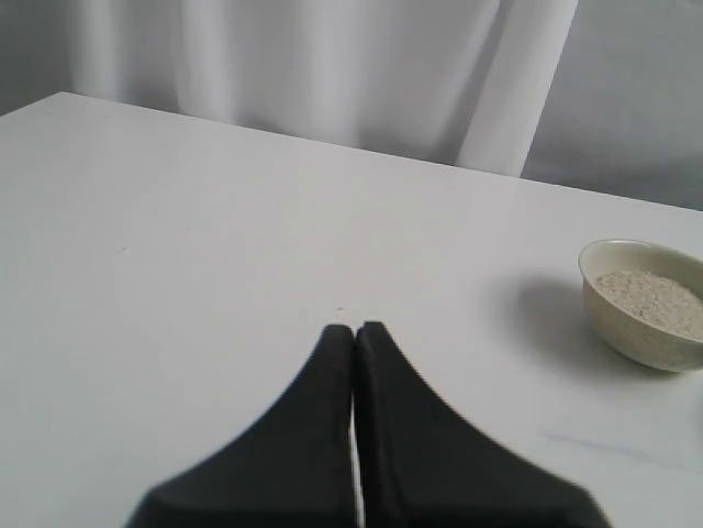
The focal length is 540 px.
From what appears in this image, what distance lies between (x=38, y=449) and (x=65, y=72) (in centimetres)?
58.1

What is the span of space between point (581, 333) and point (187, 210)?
1.180ft

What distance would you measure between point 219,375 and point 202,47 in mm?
460

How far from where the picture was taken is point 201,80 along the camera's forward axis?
687mm

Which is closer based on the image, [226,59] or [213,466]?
[213,466]

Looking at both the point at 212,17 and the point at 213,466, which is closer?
the point at 213,466

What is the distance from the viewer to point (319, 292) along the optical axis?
1.408 ft

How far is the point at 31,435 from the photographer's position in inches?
11.80

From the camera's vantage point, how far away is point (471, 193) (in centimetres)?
61.9

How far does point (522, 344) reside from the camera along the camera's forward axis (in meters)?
0.404

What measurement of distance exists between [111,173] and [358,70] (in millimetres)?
310

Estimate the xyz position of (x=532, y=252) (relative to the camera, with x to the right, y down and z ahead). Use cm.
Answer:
(17.5, 1.2, 52.0)

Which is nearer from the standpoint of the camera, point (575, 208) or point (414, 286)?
point (414, 286)

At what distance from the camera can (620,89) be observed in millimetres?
627

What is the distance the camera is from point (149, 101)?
0.734m

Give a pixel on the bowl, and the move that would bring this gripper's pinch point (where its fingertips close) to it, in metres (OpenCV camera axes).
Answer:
(648, 303), offset (0.226, 0.016, 0.296)

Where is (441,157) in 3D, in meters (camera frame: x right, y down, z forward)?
(0.120, -0.107, 0.711)

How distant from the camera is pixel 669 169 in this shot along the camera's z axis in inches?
26.38
